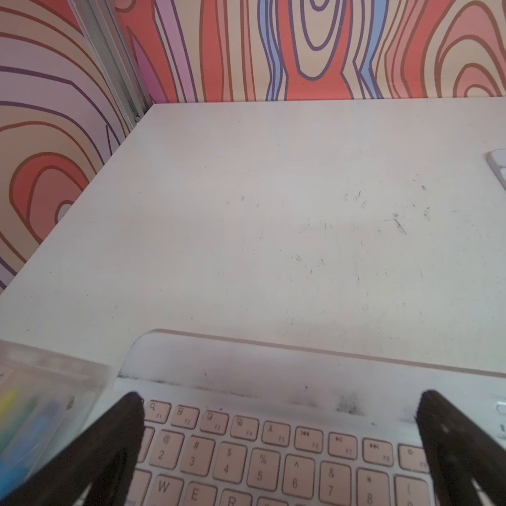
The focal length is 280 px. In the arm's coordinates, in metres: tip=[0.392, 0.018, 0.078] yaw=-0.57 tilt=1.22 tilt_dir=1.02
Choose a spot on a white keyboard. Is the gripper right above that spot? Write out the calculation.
White keyboard: pixel (276, 426)
Going straight down, the gripper lands at: (286, 448)
Error right in the picture ≈ -0.005 m
Error up in the picture ≈ 0.009 m
Picture right, in the arm's axes = (cos(yaw), sin(yaw)) = (cos(-0.57), sin(-0.57)) = (0.842, -0.540)
Picture up, in the arm's axes = (-sin(yaw), cos(yaw)) = (0.540, 0.842)
Move = error right × picture right + error up × picture up = -0.005 × (0.842, -0.540) + 0.009 × (0.540, 0.842) = (0.001, 0.010) m
New position = tip + move = (0.392, 0.018) + (0.001, 0.010) = (0.393, 0.028) m
Length of the move = √(0.001² + 0.010²) = 0.010 m
Lined up (within 0.02 m)? 0.010 < 0.02, so yes
